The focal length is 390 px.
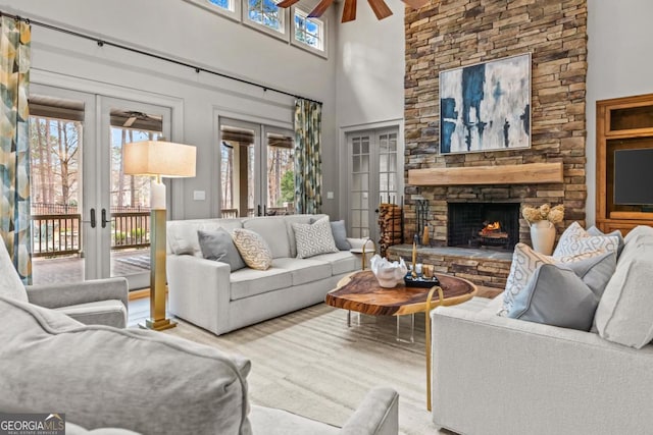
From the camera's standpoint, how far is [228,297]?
10.2 ft

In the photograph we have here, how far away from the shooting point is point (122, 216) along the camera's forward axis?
4383mm

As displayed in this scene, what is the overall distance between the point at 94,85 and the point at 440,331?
13.7 feet

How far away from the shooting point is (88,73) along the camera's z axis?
13.1 feet

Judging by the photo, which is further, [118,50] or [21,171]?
[118,50]

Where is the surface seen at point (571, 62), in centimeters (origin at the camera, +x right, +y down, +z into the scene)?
(286, -181, 453)

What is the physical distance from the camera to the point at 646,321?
133 centimetres

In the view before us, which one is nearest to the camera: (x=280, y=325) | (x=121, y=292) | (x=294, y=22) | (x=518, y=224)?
(x=121, y=292)

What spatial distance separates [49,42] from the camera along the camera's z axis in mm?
3740

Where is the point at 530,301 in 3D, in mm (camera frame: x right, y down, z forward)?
(846, 348, 1615)

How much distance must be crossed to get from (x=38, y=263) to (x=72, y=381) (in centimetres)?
409

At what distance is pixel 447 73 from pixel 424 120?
0.69m

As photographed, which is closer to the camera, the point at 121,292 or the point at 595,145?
the point at 121,292

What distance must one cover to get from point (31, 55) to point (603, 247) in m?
4.86

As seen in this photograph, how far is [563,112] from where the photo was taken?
460cm

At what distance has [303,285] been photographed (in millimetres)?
3820

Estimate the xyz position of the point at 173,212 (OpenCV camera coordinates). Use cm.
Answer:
(-187, -6, 477)

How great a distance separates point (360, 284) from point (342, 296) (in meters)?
0.38

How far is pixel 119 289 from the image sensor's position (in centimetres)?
240

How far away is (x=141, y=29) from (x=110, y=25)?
325 millimetres

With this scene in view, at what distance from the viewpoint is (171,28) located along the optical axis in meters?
4.63

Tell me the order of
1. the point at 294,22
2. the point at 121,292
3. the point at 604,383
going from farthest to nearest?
the point at 294,22, the point at 121,292, the point at 604,383

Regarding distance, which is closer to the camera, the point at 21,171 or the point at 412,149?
the point at 21,171
